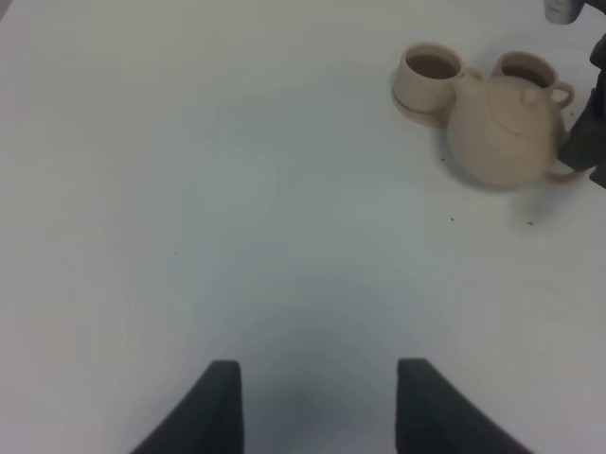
[request] For this image, determine the depth of the spot at x=302, y=171. Tell me briefly.
[reply] It's about 12.9 inches away.
[request] Determine the distance from the spot at x=292, y=27 to the spot at x=316, y=218. Tell me briefly.
[reply] That's roughly 6.8 inches.
[request] How much distance separates the camera from the spot at x=292, y=27? Tell me briefly.
[reply] About 16.3 inches from the camera.
[request] How far do you reckon the spot at x=269, y=68 is from the spot at x=62, y=297? Tell me briefly.
[reply] I get 7.8 inches.
[request] distance from the spot at x=463, y=299 to the spot at x=302, y=171? Tell me briefly.
[reply] That's roughly 4.4 inches.
[request] depth from camera for the spot at x=316, y=218
Tell me briefly.
[reply] Its depth is about 12.2 inches.
[request] Depth to the spot at x=269, y=68, please. Tell me briefly.
[reply] It's roughly 15.1 inches from the lens.
[request] Please report the distance between the lens and the spot at x=37, y=49. Tell me briefly.
[reply] 14.9 inches or so.
